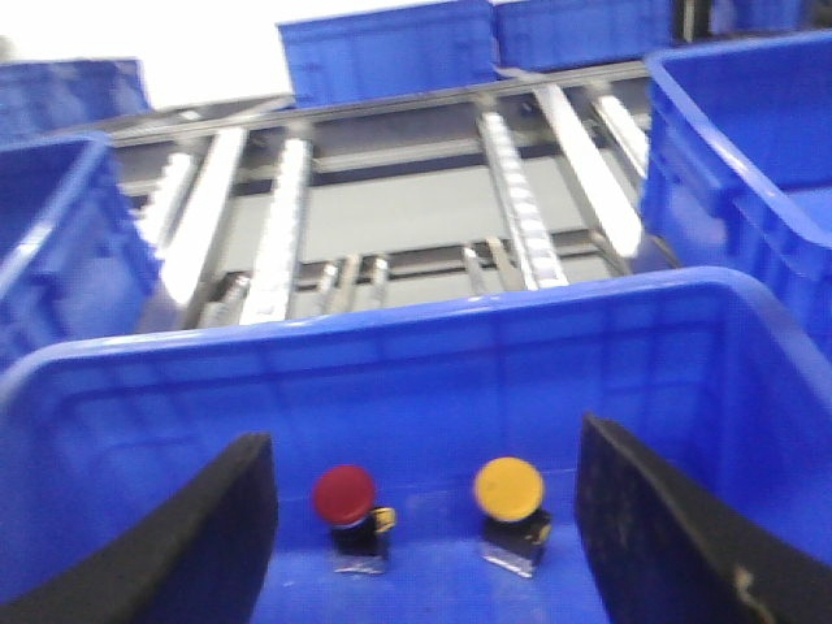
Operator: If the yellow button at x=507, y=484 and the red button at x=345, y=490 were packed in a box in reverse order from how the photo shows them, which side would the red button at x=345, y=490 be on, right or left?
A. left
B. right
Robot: B.
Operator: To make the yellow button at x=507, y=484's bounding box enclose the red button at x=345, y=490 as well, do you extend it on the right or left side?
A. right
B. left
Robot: B.
